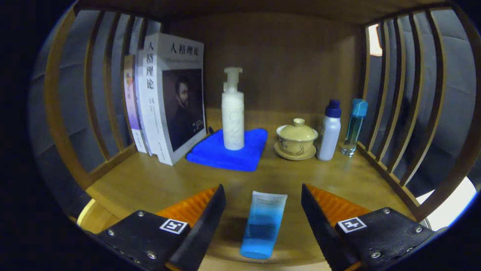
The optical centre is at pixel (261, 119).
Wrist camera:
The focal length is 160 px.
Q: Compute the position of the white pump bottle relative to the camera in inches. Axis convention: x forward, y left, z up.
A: (11.3, 2.1, 1.9)
